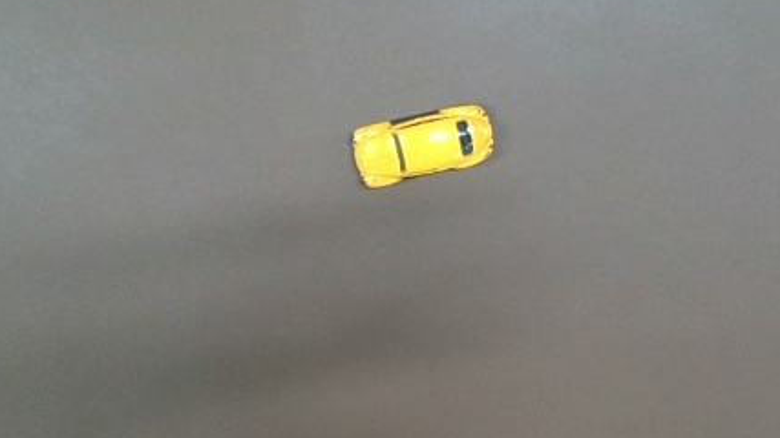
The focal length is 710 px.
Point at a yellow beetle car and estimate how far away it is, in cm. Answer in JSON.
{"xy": [422, 145], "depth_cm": 50.5}
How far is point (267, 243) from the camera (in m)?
0.570
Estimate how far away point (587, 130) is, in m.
0.540
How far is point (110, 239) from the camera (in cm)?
57.1
